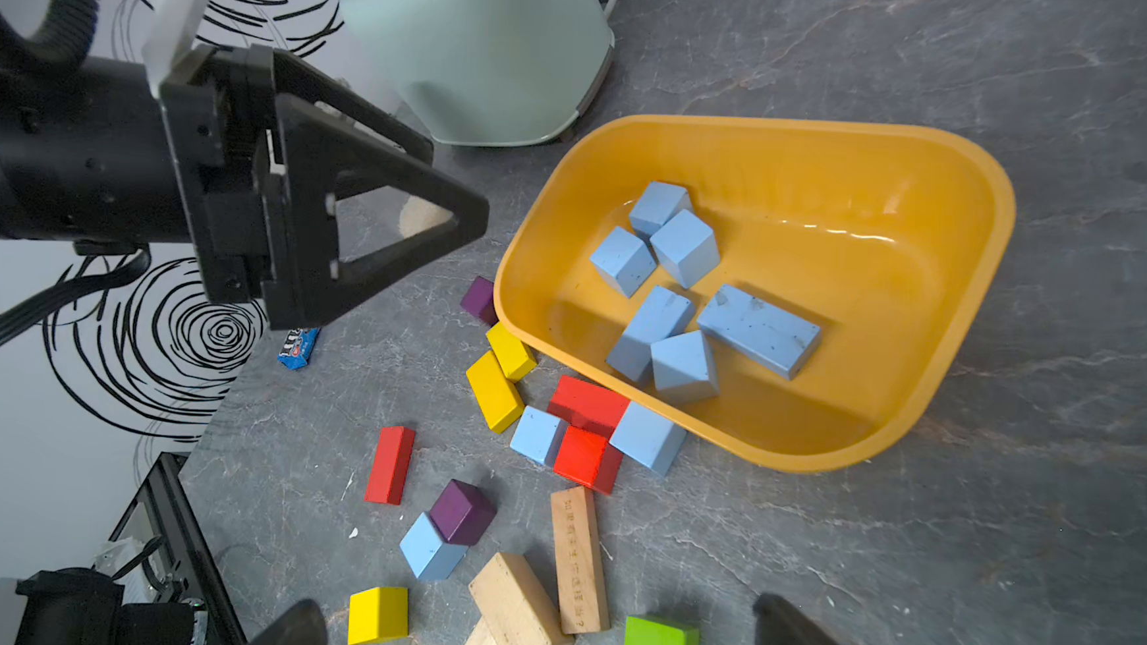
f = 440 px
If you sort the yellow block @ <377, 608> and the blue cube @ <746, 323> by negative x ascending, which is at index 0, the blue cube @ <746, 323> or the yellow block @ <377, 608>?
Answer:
The blue cube.
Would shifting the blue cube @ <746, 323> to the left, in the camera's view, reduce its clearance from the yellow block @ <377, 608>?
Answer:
Yes.
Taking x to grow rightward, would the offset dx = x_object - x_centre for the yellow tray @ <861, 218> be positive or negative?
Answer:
Positive.
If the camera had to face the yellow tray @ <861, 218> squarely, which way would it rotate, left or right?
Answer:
Right.
